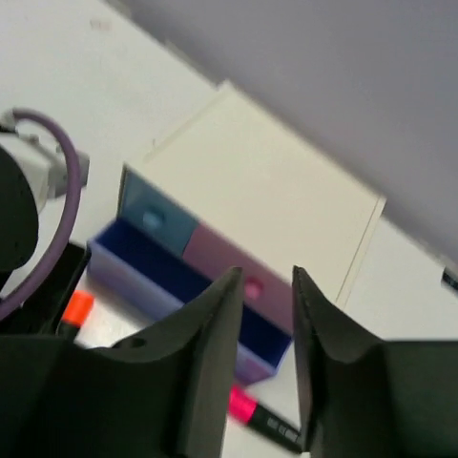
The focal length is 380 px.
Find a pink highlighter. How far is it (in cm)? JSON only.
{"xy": [247, 410], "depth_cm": 39.9}
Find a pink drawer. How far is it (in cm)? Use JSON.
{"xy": [209, 253], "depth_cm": 35.2}
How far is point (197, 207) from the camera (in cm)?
32.5
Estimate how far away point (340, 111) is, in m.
0.609
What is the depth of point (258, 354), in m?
0.443
